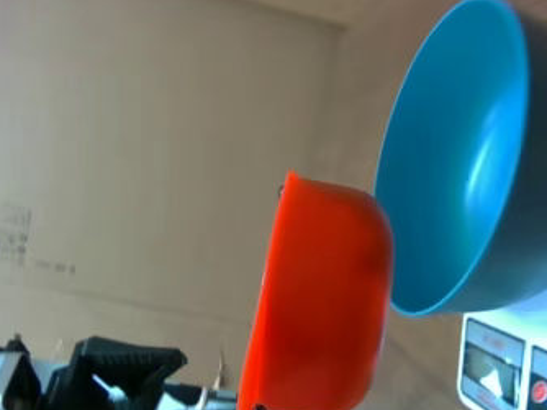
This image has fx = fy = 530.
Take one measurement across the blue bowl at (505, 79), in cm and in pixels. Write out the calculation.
Real size ≈ 12.8 cm
Edge pixels: (452, 310), (543, 25)
Size in the image = √((543 − 452)² + (310 − 25)²) = 299 px
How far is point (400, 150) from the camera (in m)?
0.363
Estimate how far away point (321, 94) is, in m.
1.020
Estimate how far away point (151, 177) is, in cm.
102.8
